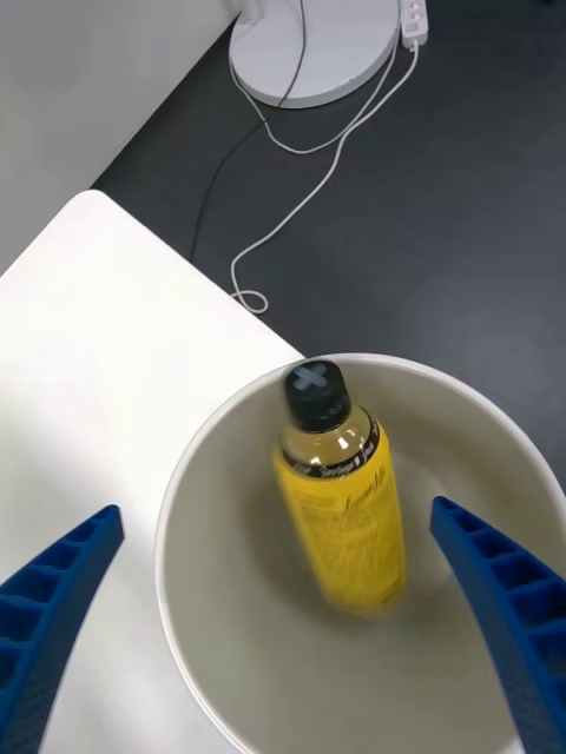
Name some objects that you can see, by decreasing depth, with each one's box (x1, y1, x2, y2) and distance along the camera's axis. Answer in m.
- white round base: [230, 0, 399, 108], 1.442 m
- white power strip: [400, 0, 428, 48], 1.410 m
- white round bin: [156, 355, 566, 754], 0.294 m

